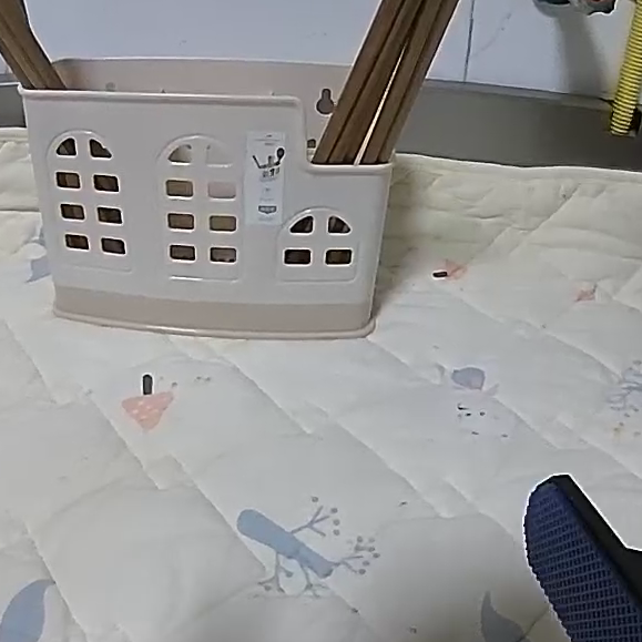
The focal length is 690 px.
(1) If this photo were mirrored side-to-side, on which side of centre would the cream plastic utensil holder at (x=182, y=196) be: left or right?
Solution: right
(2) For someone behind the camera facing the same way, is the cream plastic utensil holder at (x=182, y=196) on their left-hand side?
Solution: yes
